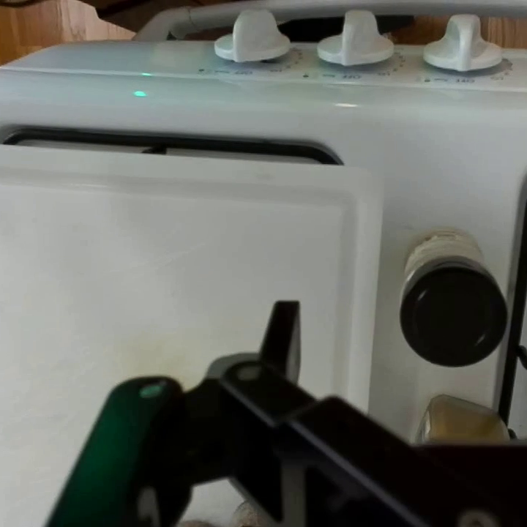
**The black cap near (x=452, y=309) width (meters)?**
Measured across, the black cap near (x=452, y=309) comes to 0.045 m.

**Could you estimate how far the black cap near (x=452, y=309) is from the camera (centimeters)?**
The camera is separated from the black cap near (x=452, y=309) by 23.1 cm.

